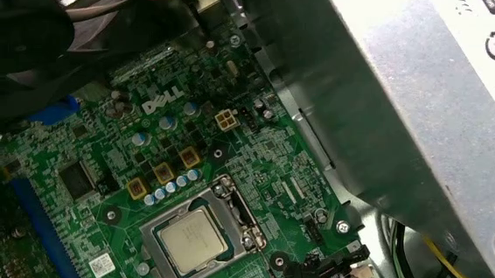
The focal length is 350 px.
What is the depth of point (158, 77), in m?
0.22
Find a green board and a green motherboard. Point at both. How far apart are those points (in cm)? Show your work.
Green board: pixel (263, 154), depth ~ 21.4 cm
Green motherboard: pixel (187, 117), depth ~ 21.5 cm
Difference in the image plane ~ 5.2 cm
Depth difference = 21.5 - 21.4 = 0.1 cm
Total distance = sqrt(difference in the image plane**2 + depth difference**2) = sqrt(5.2**2 + 0.1**2) = 5.2 cm
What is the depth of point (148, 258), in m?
0.21
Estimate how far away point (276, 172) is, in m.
0.21
